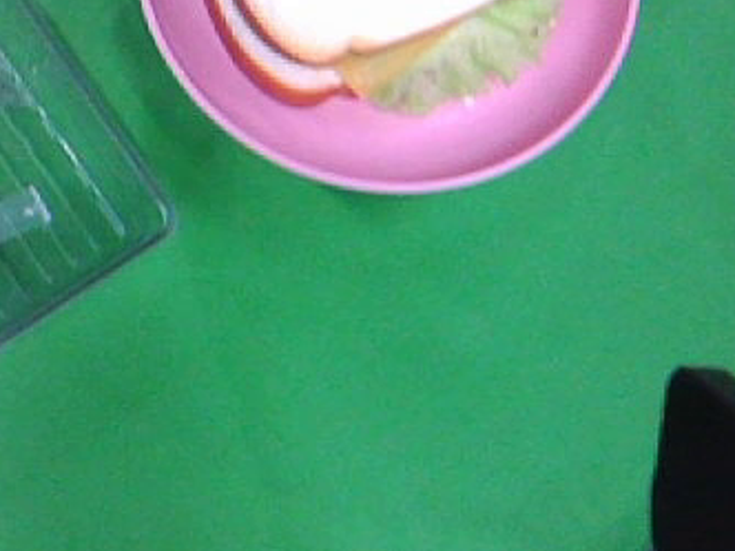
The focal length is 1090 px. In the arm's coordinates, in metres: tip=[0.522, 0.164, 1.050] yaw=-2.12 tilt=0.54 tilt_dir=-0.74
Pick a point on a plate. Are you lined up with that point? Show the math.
Plate: at (353, 144)
Going straight down, the gripper lands at: (164, 373)
Offset right in the image: about 0.073 m
Offset up in the image: about 0.094 m
Image right, in the arm's axes = (cos(yaw), sin(yaw)) = (cos(-2.12), sin(-2.12)) = (-0.522, -0.853)
Image up, in the arm's axes = (-sin(yaw), cos(yaw)) = (0.853, -0.522)
Move = offset right * image right + offset up * image up = 0.073 * (-0.522, -0.853) + 0.094 * (0.853, -0.522) = (0.042, -0.111) m
Target = tip + move = (0.522, 0.164) + (0.042, -0.111) = (0.564, 0.053) m
Distance to move = sqrt(0.042^2 + (-0.111)^2) = 0.119 m
Lined up (within 0.02 m)? 0.119 >= 0.02, so no
